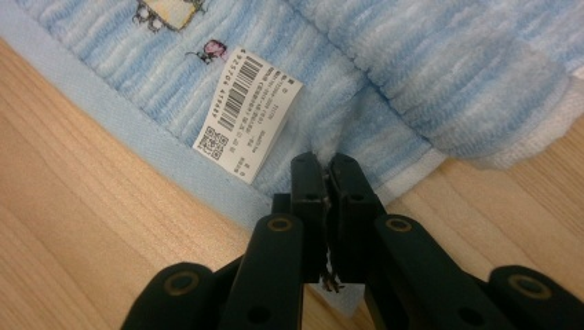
From the spot at (x=245, y=202) to the white barcode label at (x=248, y=114) it is 0.028 meters.
The 3D distance between the spot at (x=448, y=191) and the spot at (x=281, y=153) comes to 0.068 meters.
A string stretched from the spot at (x=457, y=127) to the spot at (x=488, y=72) would measure 0.020 meters.
In the depth comparison of the spot at (x=488, y=72) and the spot at (x=448, y=191), the closer one is the spot at (x=488, y=72).
The white barcode label at (x=248, y=114) is at a depth of 0.095 meters.
As the crow flies, the spot at (x=298, y=139) to the spot at (x=232, y=201) is 0.036 meters.
